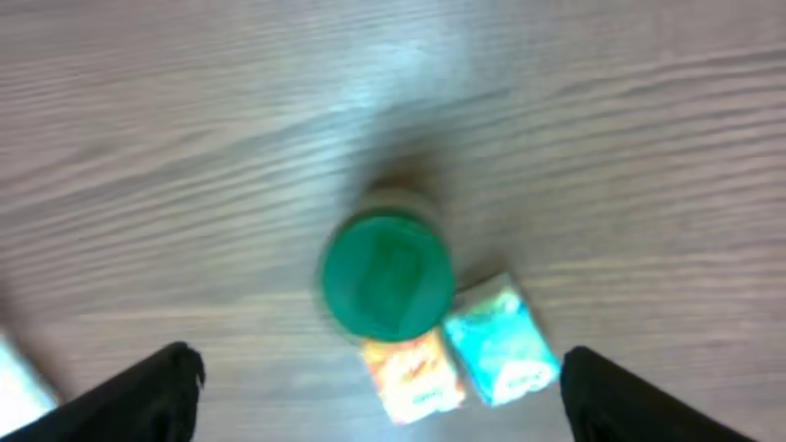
Question: Moving the green-lidded jar toward the orange packet located at (410, 366): up or down, as seen in the picture?
Answer: down

Question: Which 3D move takes the teal packet located at (493, 332) to the orange packet located at (410, 366), stated as camera left/right, up/down and forward/back distances? Answer in millimetres. Roughly is fine. Use signs: + is left and down and forward.
Answer: (+50, +25, +9)

Question: i'm wondering: would 55 millimeters forward leave the fingertips short of the green-lidded jar? Return a boolean.
Answer: True

